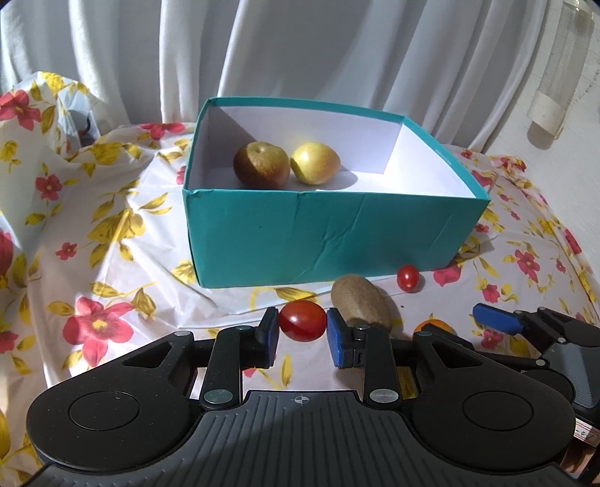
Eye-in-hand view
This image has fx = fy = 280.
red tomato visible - yes
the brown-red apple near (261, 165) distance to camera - 30.8cm
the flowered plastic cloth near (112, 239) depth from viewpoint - 26.5cm
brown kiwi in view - yes
